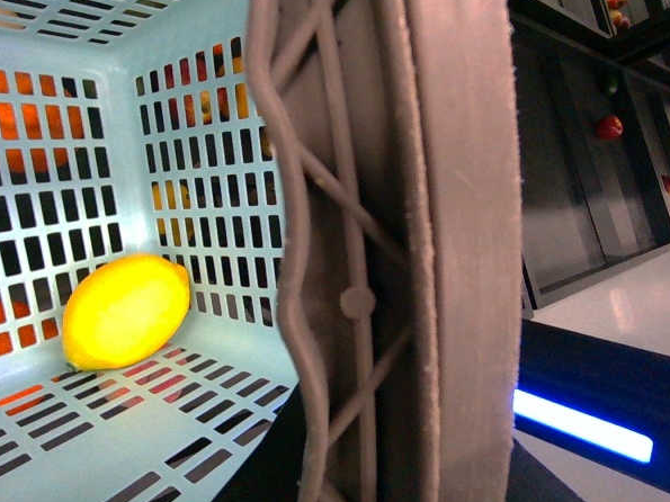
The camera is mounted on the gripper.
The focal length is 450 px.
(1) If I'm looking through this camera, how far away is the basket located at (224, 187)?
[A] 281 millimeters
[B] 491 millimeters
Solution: [A]
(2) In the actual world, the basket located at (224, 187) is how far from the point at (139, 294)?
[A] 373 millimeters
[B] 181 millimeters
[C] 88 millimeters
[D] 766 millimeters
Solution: [C]
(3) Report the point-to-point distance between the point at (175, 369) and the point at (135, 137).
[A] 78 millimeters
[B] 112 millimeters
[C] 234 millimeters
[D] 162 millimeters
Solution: [D]
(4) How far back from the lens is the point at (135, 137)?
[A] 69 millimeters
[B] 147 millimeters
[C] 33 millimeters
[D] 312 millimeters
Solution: [D]
